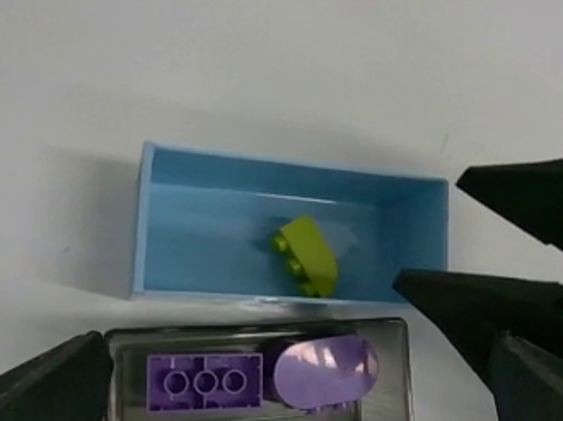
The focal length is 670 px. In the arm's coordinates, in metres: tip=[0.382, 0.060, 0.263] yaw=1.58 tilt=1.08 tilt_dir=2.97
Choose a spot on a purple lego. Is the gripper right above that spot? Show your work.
Purple lego: at (190, 382)
Spot straight below the gripper: (178, 371)
Error right in the image ≈ 0.007 m
Error up in the image ≈ -0.006 m
Image right, in the arm's axes = (cos(yaw), sin(yaw)) = (cos(1.58), sin(1.58)) = (-0.009, 1.000)
Image up, in the arm's axes = (-sin(yaw), cos(yaw)) = (-1.000, -0.009)
Move = error right · image right + error up · image up = 0.007 · (-0.009, 1.000) + (-0.006) · (-1.000, -0.009) = (0.006, 0.007) m
Goal = tip + move = (0.382, 0.060) + (0.006, 0.007) = (0.388, 0.067) m
Length of the move = √(0.006² + 0.007²) = 0.009 m
Lined up (within 0.02 m)? 0.009 < 0.02, so yes
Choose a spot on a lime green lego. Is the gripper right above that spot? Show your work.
Lime green lego: at (311, 263)
Spot straight below the gripper: (178, 371)
Error right in the image ≈ 0.073 m
Error up in the image ≈ 0.061 m
Image right, in the arm's axes = (cos(yaw), sin(yaw)) = (cos(1.58), sin(1.58)) = (-0.009, 1.000)
Image up, in the arm's axes = (-sin(yaw), cos(yaw)) = (-1.000, -0.009)
Move = error right · image right + error up · image up = 0.073 · (-0.009, 1.000) + 0.061 · (-1.000, -0.009) = (-0.062, 0.072) m
Goal = tip + move = (0.382, 0.060) + (-0.062, 0.072) = (0.320, 0.132) m
Length of the move = √((-0.062)² + 0.072²) = 0.095 m
Lined up (within 0.02 m)? 0.095 ≥ 0.02, so no
